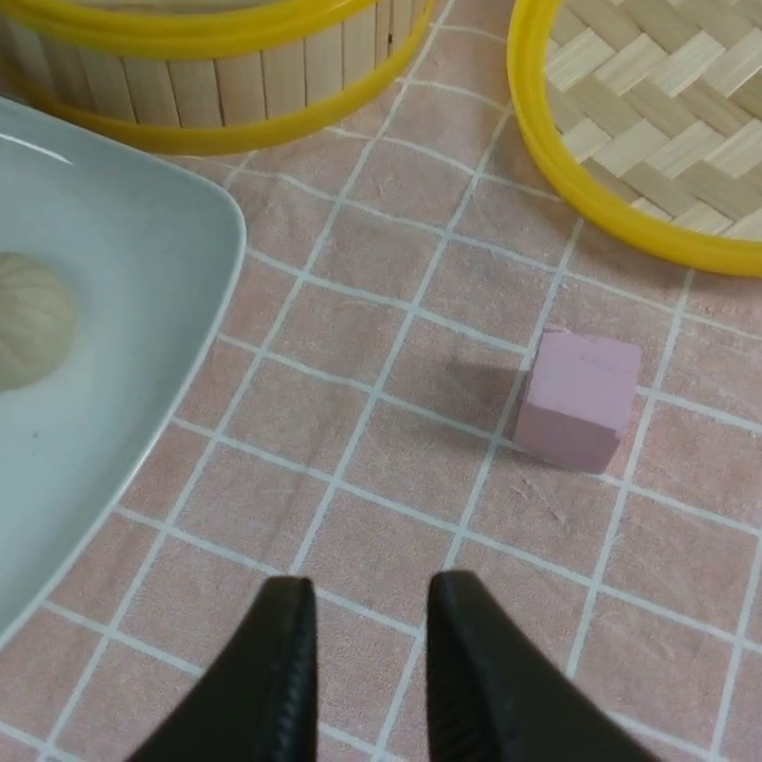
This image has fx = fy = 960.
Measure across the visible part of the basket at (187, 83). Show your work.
True span: about 17.5 cm
Edges: (4, 77), (397, 77)
Apparent span = 397 - 4 = 393 px
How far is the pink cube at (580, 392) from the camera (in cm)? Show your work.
True span: about 4.7 cm
Edges: (562, 465), (594, 336)
Apparent span = sqrt((594 - 562)^2 + (465 - 336)^2) = 133 px
Depth = focal length * true span / apparent span = 960 * 4.7 / 133 = 33.9 cm
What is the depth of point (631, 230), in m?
0.39
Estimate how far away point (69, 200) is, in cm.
39.7
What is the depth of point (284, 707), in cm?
8.5
